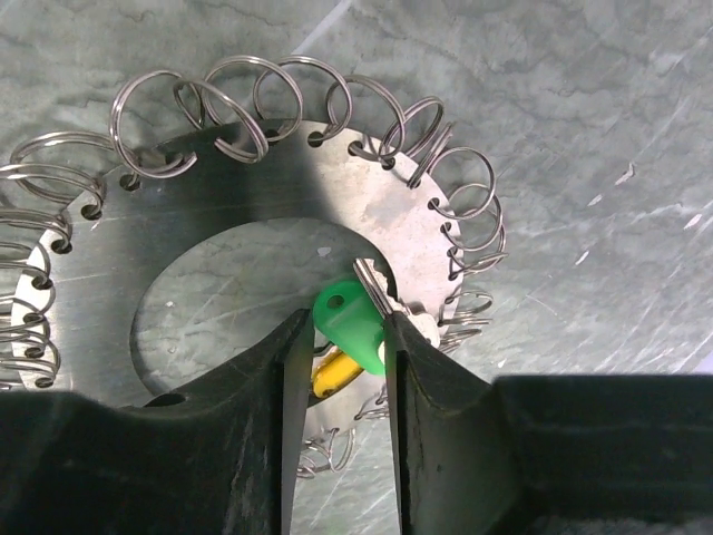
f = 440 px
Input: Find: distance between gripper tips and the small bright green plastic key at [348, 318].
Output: 0.7 cm.
